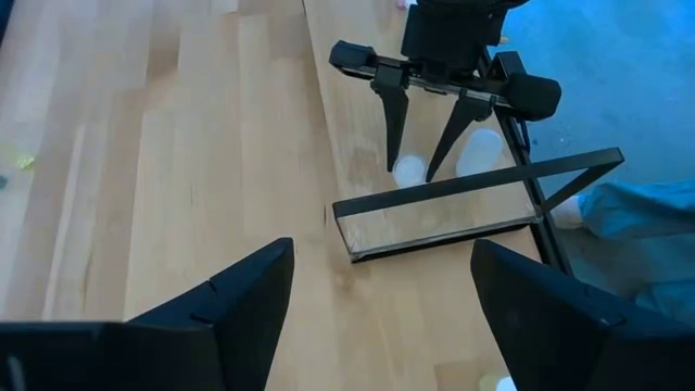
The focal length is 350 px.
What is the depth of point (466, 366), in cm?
35.3
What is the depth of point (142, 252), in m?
0.42
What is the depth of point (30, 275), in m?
0.41
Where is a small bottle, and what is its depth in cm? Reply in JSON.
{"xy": [481, 152], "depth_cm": 32.7}
